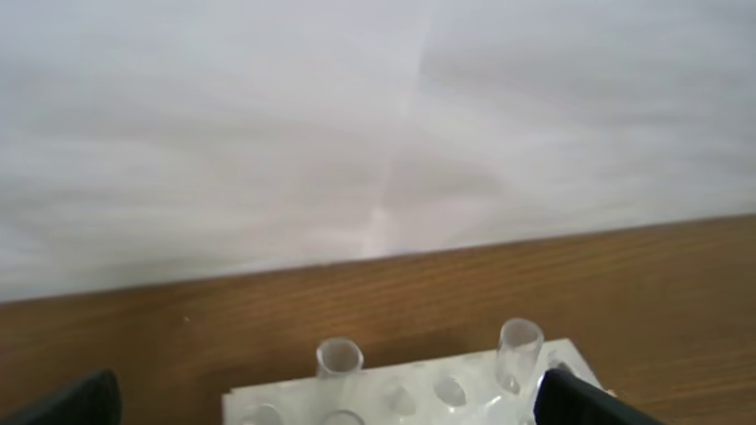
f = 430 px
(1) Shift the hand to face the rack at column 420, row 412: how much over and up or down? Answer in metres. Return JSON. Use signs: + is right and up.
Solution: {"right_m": 0.038, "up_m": -0.077}
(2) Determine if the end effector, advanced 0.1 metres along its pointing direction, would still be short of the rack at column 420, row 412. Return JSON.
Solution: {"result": false}
